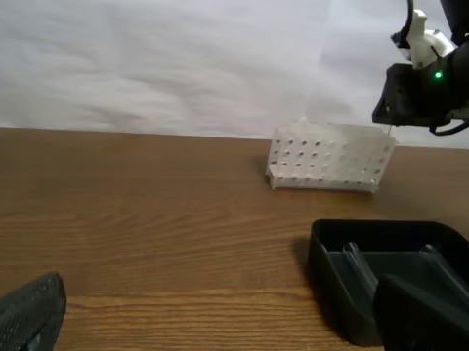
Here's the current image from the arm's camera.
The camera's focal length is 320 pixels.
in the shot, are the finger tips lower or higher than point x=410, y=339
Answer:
higher
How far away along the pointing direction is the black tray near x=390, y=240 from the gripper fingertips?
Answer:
roughly 243 millimeters
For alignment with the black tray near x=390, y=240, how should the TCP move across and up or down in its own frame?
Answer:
right by 203 millimeters, down by 165 millimeters
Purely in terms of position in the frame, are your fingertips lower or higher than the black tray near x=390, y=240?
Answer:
lower
